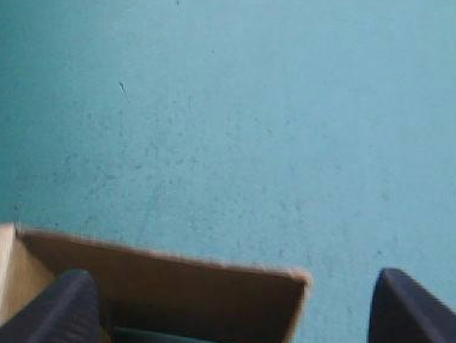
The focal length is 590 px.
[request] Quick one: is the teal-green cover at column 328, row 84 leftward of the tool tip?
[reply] No
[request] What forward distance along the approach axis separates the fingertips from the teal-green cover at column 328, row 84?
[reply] 339 mm
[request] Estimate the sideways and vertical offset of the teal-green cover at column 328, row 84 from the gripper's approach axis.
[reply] Right 79 mm / down 36 mm
